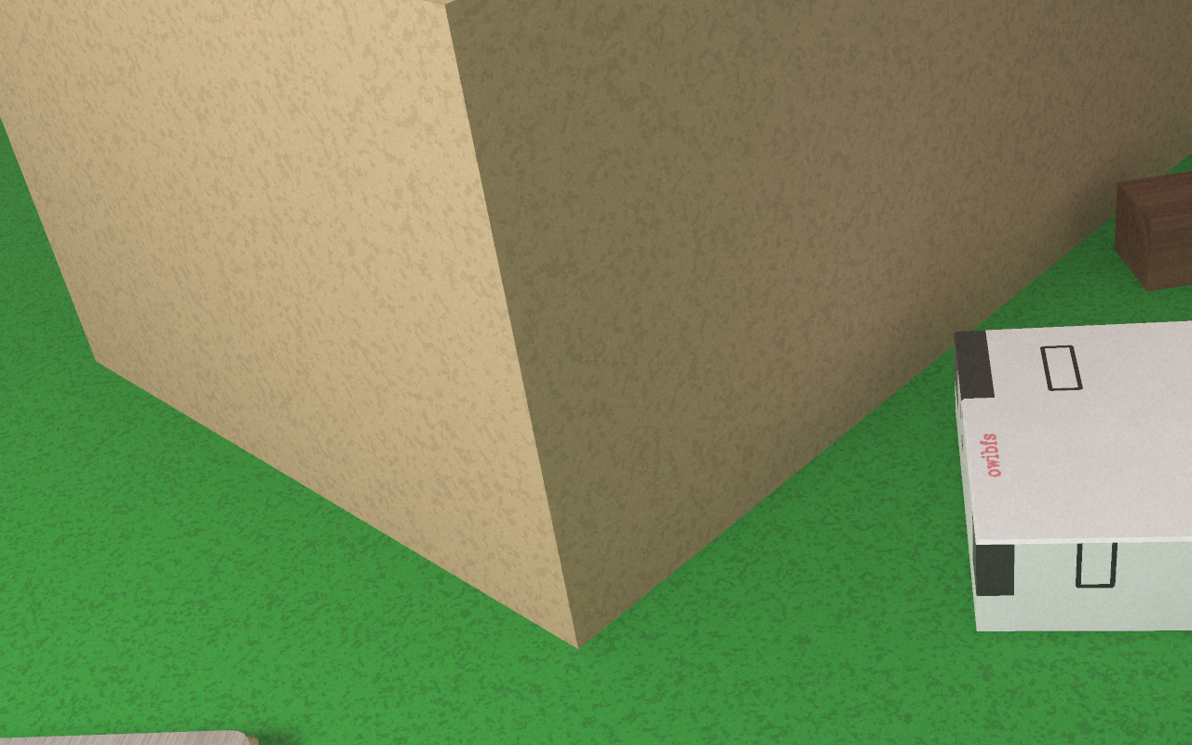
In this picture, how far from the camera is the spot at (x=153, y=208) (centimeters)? 43.0 cm.
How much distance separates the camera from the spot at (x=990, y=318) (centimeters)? I'd say 47.2 cm.
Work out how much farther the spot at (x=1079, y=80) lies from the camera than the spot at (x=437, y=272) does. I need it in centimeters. 14.1 cm, approximately.
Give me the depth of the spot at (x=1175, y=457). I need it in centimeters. About 35.3 cm.
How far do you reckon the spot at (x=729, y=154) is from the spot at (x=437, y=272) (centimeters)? Close to 8.0 cm.
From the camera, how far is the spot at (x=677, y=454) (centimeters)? It's roughly 37.5 cm from the lens.
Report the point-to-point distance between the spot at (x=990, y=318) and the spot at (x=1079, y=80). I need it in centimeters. I'd say 8.3 cm.
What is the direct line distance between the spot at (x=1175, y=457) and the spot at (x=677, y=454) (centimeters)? Roughly 12.3 cm.
